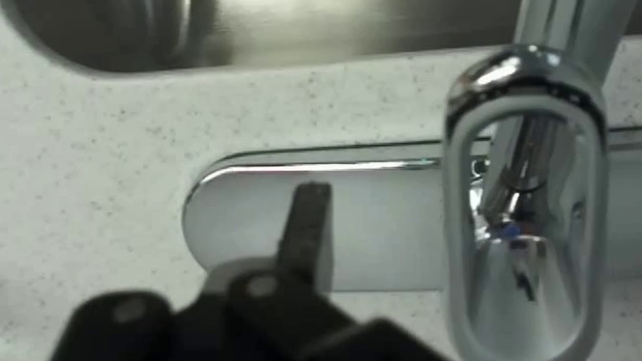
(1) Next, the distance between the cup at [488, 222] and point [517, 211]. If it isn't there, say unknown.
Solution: unknown
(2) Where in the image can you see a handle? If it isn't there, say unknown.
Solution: [525, 70]
